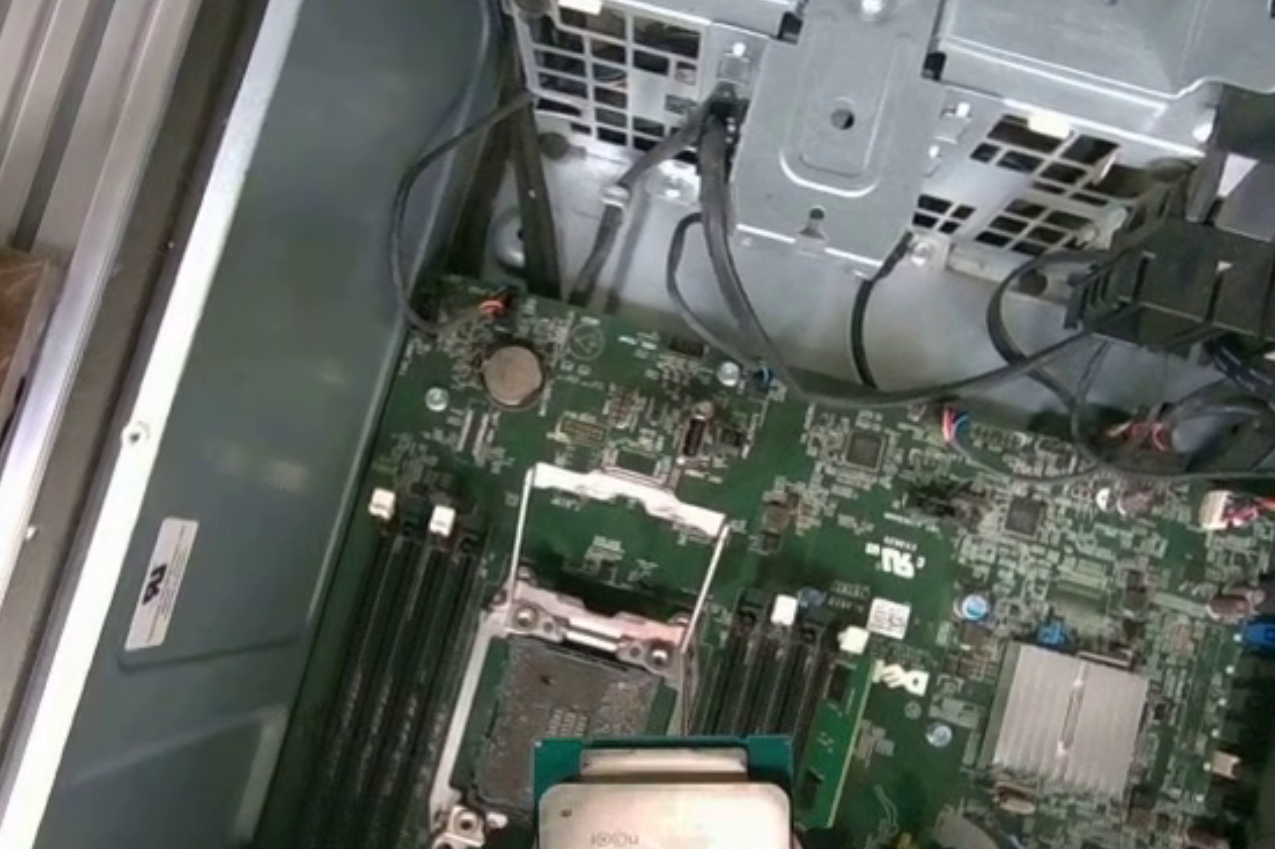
the heatsink located at (1074, 715) grasp width	1.8in
range to the cpu cover located at (625, 491)	12.4in
the heatsink located at (1074, 715) → the cpu cover located at (625, 491) length	6.5in
